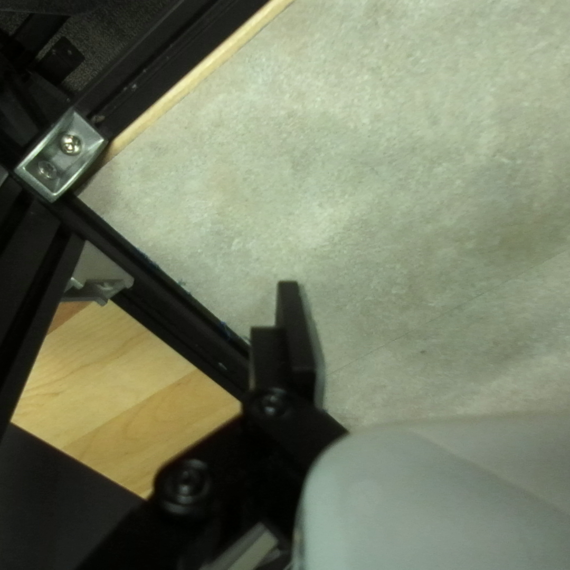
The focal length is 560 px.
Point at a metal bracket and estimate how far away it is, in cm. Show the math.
Pixel: (68, 147)
Edges: (33, 187), (90, 124)
Size in the image = sqrt((90 - 33)**2 + (187 - 124)**2) = 85 px
True size ~ 3.4 cm
Distance = focal length * true size / size in the image = 560 * 3.4 / 85 = 22.4 cm
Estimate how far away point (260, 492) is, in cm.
10.3
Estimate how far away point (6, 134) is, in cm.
22.9
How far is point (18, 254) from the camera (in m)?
0.203
